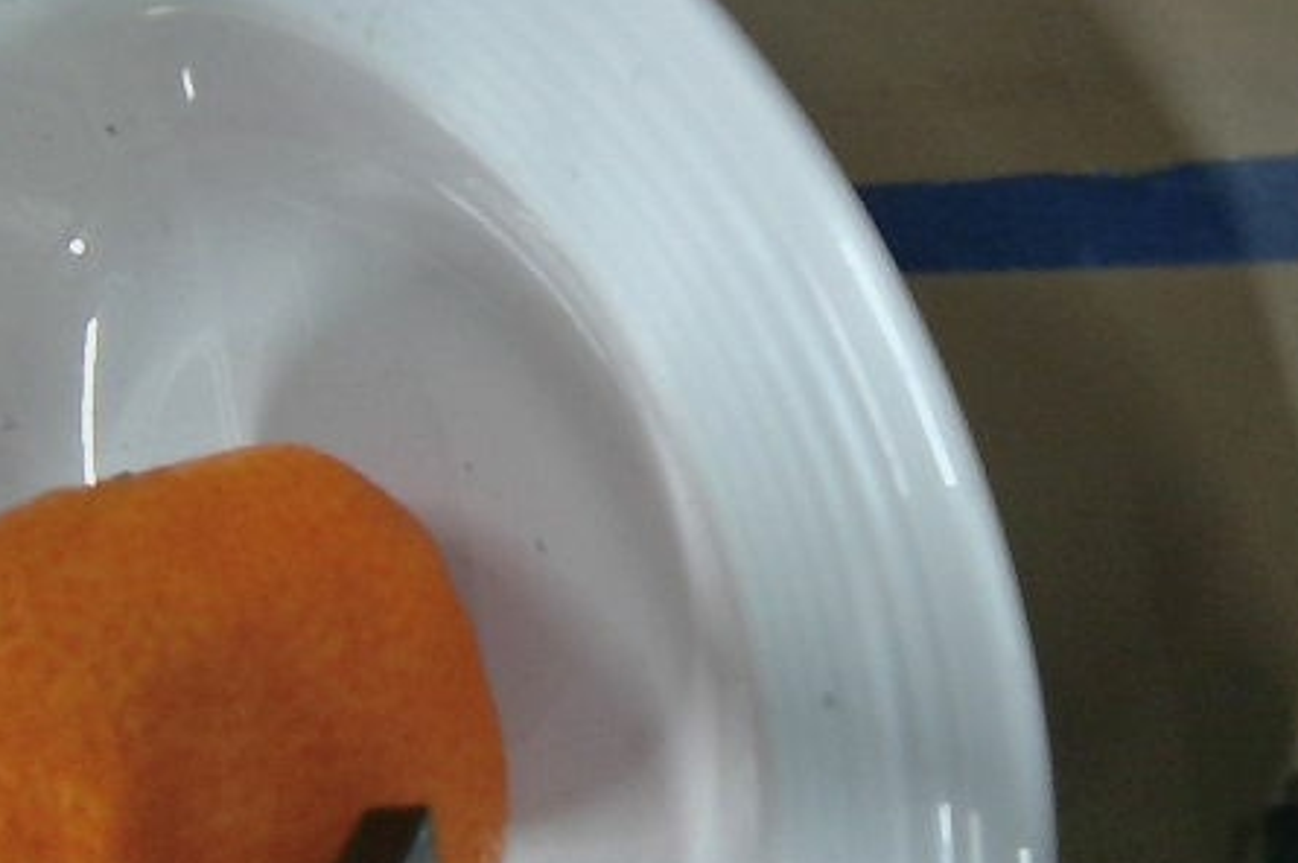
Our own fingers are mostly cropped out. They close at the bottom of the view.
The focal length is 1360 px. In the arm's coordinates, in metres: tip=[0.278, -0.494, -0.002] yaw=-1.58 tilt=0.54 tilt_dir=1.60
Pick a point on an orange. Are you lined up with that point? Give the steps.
Orange: pixel (129, 707)
Where the gripper would land: (840, 829)
Error right in the image ~ -0.049 m
Error up in the image ~ 0.027 m
Image right, in the arm's axes = (cos(yaw), sin(yaw)) = (cos(-1.58), sin(-1.58)) = (-0.009, -1.000)
Image up, in the arm's axes = (-sin(yaw), cos(yaw)) = (1.000, -0.009)
Move = error right * image right + error up * image up = -0.049 * (-0.009, -1.000) + 0.027 * (1.000, -0.009) = (0.027, 0.049) m
Goal = tip + move = (0.278, -0.494) + (0.027, 0.049) = (0.305, -0.445) m
Distance to move = sqrt(0.027**2 + 0.049**2) = 0.056 m
Lined up (within 0.02 m)? 0.056 >= 0.02, so no
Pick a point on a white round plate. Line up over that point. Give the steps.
White round plate: pixel (252, 100)
Where the gripper would land: (840, 829)
Error right in the image ~ -0.067 m
Error up in the image ~ 0.087 m
Image right, in the arm's axes = (cos(yaw), sin(yaw)) = (cos(-1.58), sin(-1.58)) = (-0.009, -1.000)
Image up, in the arm's axes = (-sin(yaw), cos(yaw)) = (1.000, -0.009)
Move = error right * image right + error up * image up = -0.067 * (-0.009, -1.000) + 0.087 * (1.000, -0.009) = (0.088, 0.066) m
Goal = tip + move = (0.278, -0.494) + (0.088, 0.066) = (0.366, -0.428) m
Distance to move = sqrt(0.088**2 + 0.066**2) = 0.110 m
Lined up before moving (within 0.02 m)? 0.110 >= 0.02, so no
